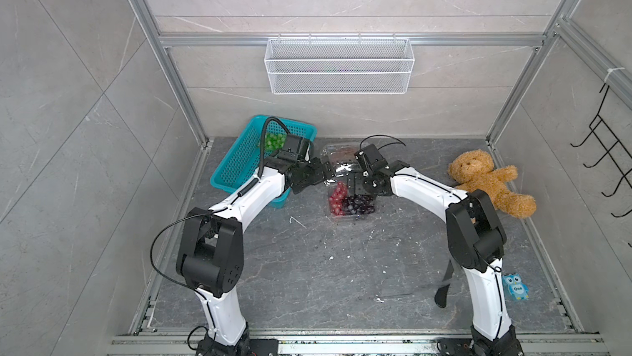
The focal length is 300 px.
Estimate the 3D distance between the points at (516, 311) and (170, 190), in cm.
112.3
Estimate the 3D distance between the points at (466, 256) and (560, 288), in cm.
59.6
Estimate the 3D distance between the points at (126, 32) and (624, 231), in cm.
136.3
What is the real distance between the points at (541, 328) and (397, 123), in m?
0.78
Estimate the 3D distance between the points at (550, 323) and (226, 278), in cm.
84.6
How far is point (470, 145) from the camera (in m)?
1.22
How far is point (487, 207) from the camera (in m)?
0.57
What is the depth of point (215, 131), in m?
1.23
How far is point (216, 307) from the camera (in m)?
0.55
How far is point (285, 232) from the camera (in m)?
0.97
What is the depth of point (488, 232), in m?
0.57
